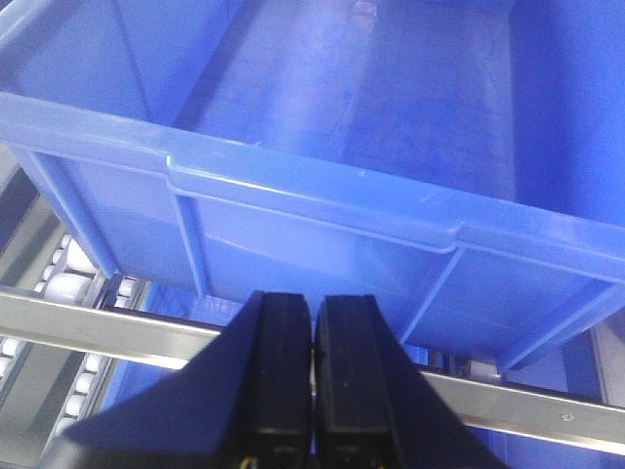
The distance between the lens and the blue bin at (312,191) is 19.3cm.
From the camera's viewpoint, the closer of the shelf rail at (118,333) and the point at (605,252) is the point at (605,252).
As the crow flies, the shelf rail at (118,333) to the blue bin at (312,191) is 21.2cm.
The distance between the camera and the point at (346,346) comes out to 9.4cm.
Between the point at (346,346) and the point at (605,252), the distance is 14.2cm.
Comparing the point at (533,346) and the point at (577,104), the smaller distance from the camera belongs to the point at (533,346).
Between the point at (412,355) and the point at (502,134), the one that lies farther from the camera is the point at (502,134).
